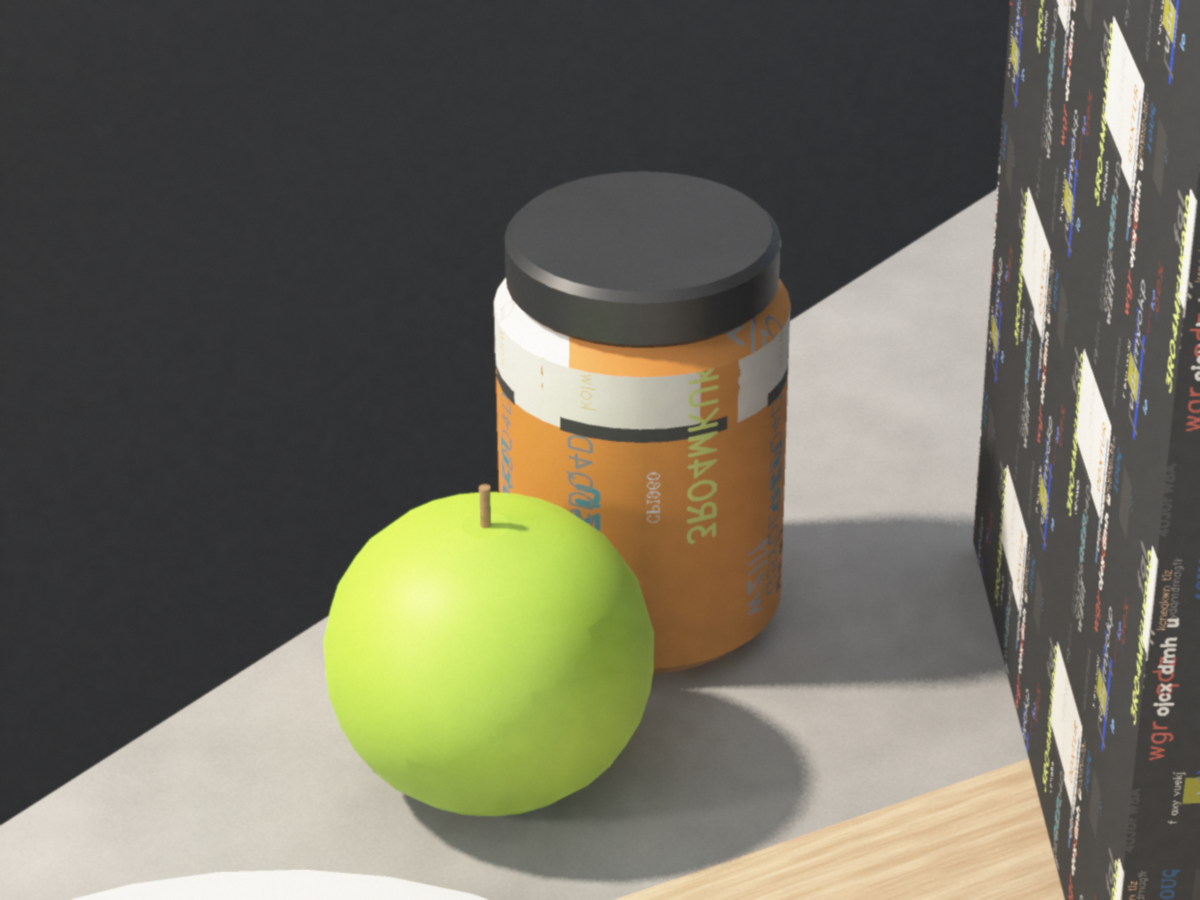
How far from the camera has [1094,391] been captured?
640 millimetres

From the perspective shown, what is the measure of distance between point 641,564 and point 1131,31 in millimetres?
205

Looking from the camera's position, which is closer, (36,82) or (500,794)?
(500,794)

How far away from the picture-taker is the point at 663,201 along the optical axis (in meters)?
0.75

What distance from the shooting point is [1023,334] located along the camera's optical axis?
0.73 m

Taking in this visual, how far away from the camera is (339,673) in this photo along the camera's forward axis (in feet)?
2.28

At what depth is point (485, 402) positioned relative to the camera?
1222 millimetres

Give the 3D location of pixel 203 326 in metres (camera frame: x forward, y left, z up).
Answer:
(1.075, 0.139, 0.043)

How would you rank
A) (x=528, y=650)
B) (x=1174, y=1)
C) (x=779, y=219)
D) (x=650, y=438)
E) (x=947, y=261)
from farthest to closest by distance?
(x=779, y=219) > (x=947, y=261) > (x=650, y=438) > (x=528, y=650) > (x=1174, y=1)

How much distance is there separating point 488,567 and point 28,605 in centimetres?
40.7

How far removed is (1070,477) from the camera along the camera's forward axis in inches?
26.39

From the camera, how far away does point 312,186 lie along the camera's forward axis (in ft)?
3.59

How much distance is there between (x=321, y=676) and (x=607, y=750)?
10.0 cm

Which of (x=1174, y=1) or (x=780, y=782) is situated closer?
(x=1174, y=1)

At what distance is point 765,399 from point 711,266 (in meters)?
0.04

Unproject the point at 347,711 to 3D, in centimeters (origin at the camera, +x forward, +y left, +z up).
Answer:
(69.5, 5.7, -5.9)

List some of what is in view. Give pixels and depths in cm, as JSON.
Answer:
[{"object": "jar", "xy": [654, 391], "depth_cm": 71.6}]

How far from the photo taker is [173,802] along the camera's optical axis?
723mm
